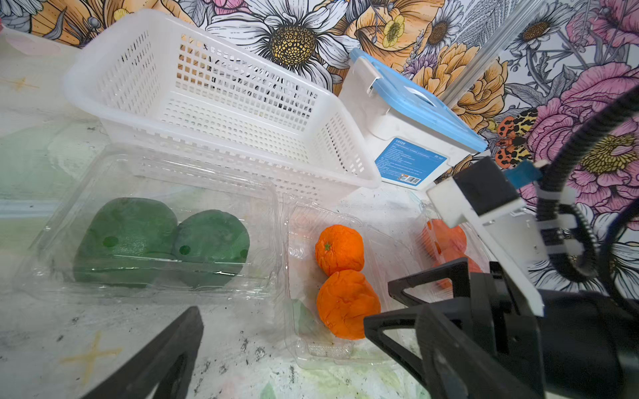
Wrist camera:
Is the container at [418, 139] currently to the right of your hand?
A. No
B. Yes

B

Look at the white perforated basket at [174, 87]: is the container at [418, 139] to its left or its right in the photo?
A. left
B. right

B

